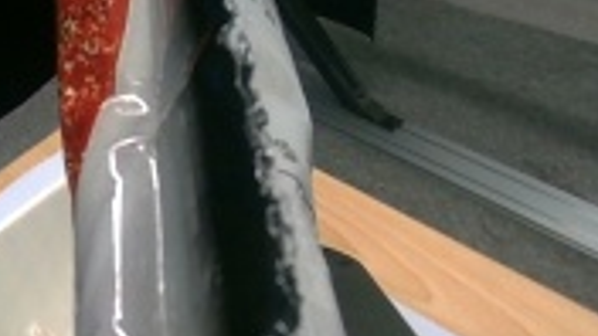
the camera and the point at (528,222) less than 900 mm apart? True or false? False.
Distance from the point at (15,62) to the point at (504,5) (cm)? Approx. 102.4 cm.
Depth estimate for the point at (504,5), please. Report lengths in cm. Approx. 171.0 cm.
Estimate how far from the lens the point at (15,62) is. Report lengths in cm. Approx. 142.0 cm.
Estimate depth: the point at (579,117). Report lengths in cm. Approx. 144.0 cm.
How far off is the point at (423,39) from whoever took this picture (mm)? Approx. 1658 mm.
